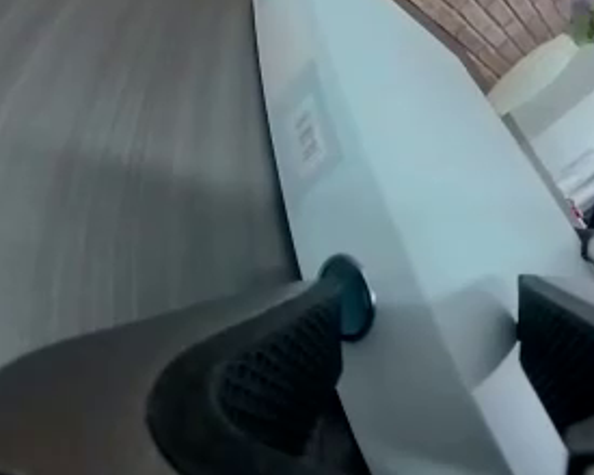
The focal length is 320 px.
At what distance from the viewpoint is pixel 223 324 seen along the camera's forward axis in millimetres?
76

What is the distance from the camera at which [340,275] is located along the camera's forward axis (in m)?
0.113

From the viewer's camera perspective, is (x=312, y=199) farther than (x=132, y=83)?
No

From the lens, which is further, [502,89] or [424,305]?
[502,89]

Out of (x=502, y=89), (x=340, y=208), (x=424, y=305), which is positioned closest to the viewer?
(x=424, y=305)

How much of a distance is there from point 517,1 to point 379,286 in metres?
0.977

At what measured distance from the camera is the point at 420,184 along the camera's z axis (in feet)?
0.362

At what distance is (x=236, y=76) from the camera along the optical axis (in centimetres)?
19.2

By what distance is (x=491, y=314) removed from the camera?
100 millimetres

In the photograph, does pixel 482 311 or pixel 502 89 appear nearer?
pixel 482 311

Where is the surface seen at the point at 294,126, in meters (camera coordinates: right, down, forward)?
(-0.003, -0.045, 0.134)

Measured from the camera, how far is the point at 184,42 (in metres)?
0.179

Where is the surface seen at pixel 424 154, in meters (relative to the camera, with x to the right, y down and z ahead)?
(0.048, -0.031, 0.117)

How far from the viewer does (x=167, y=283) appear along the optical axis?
12.8 cm

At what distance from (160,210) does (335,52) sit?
0.307 feet

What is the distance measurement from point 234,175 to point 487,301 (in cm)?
12.2

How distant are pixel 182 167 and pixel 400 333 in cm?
11.1

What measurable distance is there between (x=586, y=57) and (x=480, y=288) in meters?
1.250

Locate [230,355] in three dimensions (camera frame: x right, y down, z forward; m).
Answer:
(-0.013, 0.022, 0.069)

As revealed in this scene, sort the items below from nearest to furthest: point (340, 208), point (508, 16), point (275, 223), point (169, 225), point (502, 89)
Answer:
1. point (340, 208)
2. point (169, 225)
3. point (275, 223)
4. point (502, 89)
5. point (508, 16)

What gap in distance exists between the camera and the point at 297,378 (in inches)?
3.44

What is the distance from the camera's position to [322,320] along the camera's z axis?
0.095 metres

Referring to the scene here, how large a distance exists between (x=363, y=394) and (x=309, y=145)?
3.52 inches
